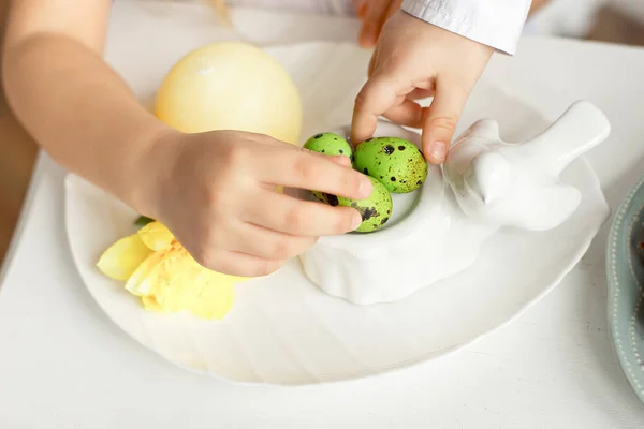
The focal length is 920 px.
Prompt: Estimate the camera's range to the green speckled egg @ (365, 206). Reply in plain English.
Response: Somewhere near 37.8cm.

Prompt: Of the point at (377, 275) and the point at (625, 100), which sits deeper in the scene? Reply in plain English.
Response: My answer is the point at (625, 100).

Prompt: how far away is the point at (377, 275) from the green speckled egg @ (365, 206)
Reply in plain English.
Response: I get 3.6cm.

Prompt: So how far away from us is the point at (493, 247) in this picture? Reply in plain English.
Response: 42.1cm, roughly.

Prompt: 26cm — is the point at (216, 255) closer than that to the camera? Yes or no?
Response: No.

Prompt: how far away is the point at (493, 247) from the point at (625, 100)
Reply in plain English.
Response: Looks like 11.9cm.

